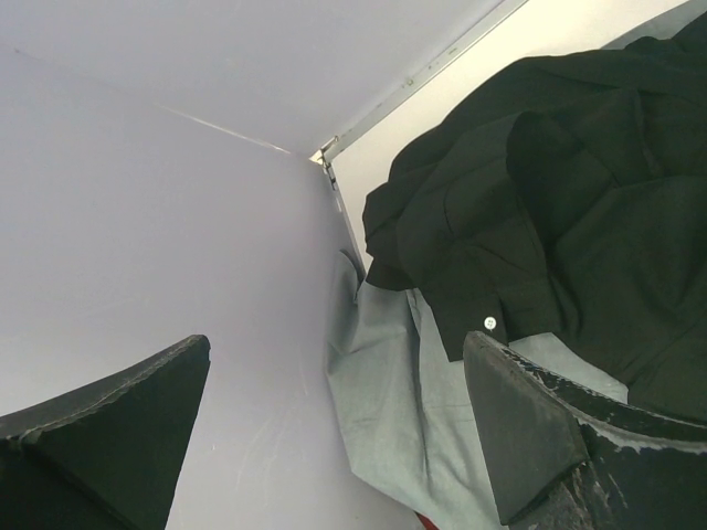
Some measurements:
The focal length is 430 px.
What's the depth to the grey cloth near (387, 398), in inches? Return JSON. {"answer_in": 17.7}
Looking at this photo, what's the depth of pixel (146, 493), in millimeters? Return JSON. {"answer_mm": 102}
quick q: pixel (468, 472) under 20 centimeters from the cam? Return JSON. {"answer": false}
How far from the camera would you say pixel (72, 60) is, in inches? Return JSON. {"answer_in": 17.4}
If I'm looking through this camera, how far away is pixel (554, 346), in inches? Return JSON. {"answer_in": 15.5}
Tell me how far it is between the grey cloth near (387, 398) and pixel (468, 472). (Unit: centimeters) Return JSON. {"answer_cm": 10.5}
